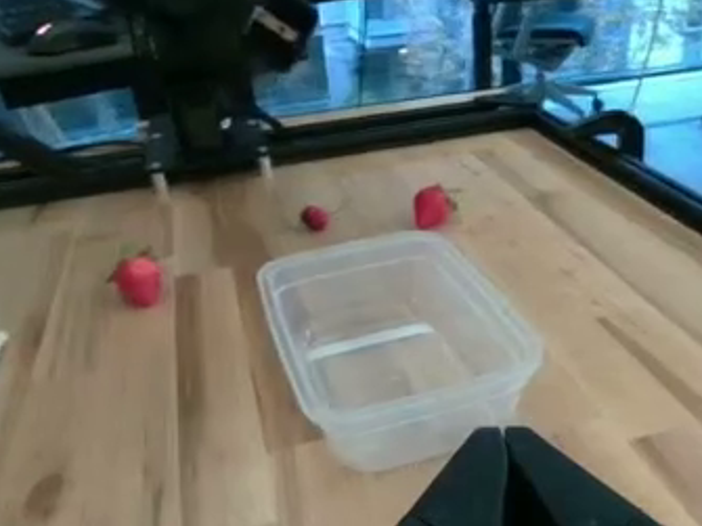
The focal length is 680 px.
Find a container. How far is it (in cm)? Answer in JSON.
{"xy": [411, 351], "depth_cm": 43.3}
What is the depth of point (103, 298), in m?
0.506
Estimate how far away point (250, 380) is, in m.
0.414
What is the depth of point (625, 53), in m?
3.841
